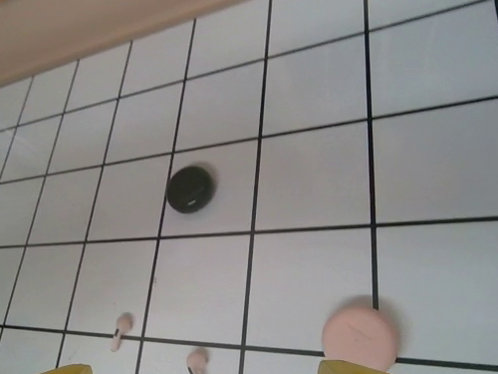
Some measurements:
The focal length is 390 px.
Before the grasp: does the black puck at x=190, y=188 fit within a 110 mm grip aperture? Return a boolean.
true
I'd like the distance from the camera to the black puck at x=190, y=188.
380 mm
